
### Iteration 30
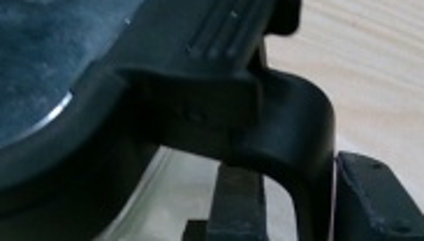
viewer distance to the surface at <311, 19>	8.5 in
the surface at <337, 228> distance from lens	3.7 in
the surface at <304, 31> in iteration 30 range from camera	8.3 in

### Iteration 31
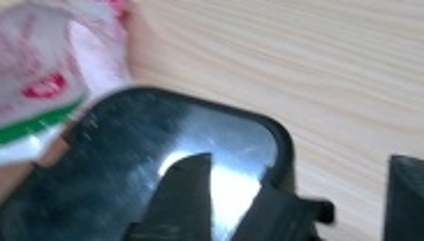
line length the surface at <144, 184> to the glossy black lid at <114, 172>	0.4 in
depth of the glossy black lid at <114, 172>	5.8 in

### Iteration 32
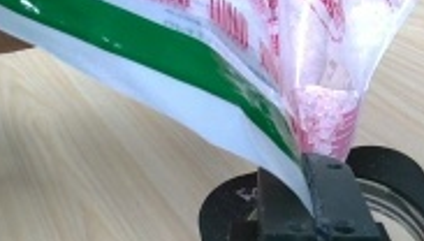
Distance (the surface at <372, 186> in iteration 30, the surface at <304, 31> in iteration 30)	5.3 in

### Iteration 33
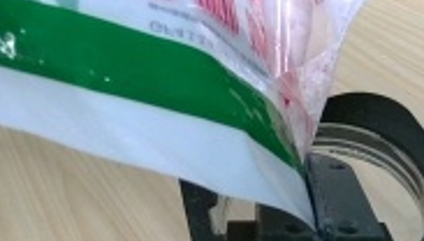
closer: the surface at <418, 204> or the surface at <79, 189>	The surface at <418, 204>
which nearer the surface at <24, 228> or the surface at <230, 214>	The surface at <230, 214>
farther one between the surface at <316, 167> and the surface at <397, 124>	The surface at <397, 124>
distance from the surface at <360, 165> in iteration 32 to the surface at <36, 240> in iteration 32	7.3 in
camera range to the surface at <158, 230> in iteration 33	9.3 in

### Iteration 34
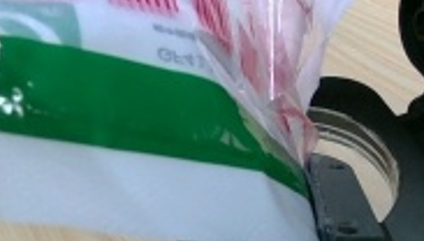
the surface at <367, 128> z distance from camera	5.9 in
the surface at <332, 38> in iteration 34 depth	13.1 in
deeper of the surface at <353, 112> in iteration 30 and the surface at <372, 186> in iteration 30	The surface at <353, 112> in iteration 30
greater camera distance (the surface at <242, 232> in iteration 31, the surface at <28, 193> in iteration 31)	The surface at <28, 193> in iteration 31
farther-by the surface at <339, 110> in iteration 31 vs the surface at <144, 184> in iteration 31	5.1 in
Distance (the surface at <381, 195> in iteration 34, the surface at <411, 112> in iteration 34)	1.1 in
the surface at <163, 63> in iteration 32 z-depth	3.8 in
